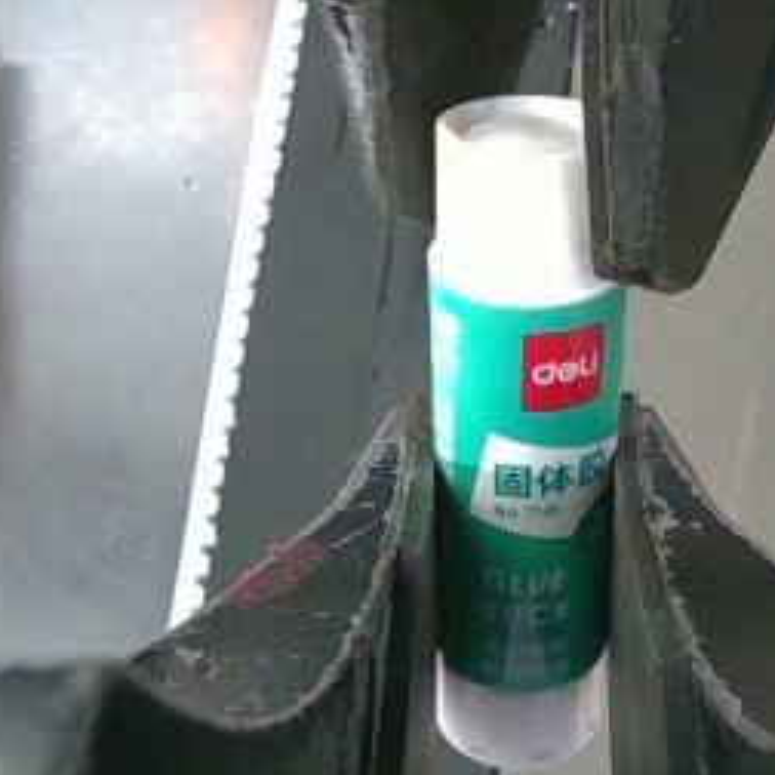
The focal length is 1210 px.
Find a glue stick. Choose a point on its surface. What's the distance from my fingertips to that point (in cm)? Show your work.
Where the fingertips would meet: pixel (538, 438), depth: about 14.9 cm
Glue stick: pixel (524, 318), depth: about 11.0 cm
Ahead = object depth - fingertip depth = 11.0 - 14.9 = -3.9 cm
Right of the fingertips: about 0.0 cm
Down from the fingertips: about -1.6 cm
Distance = sqrt(ahead^2 + right^2 + down^2) = sqrt((-3.9)^2 + 0.0^2 + (-1.6)^2) = 4.2 cm
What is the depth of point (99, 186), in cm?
48.9
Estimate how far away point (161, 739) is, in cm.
3.2
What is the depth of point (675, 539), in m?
0.107
